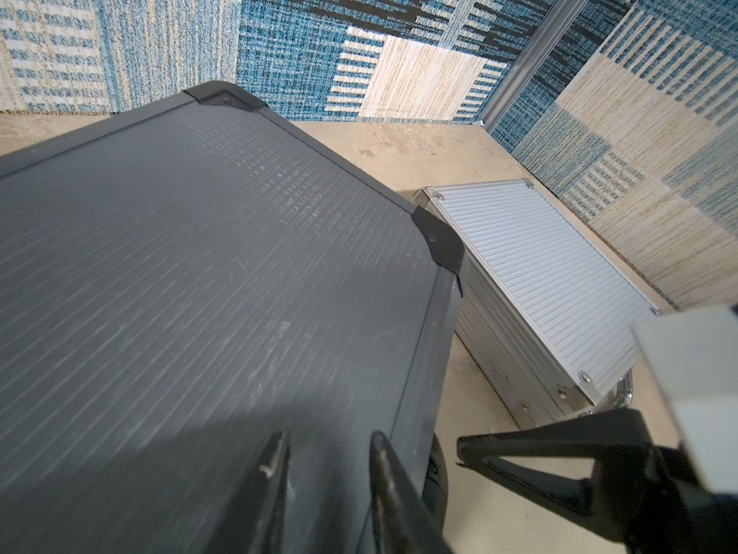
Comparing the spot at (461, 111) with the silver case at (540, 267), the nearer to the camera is the silver case at (540, 267).
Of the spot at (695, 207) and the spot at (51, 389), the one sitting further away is the spot at (695, 207).
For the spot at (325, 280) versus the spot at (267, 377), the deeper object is the spot at (325, 280).
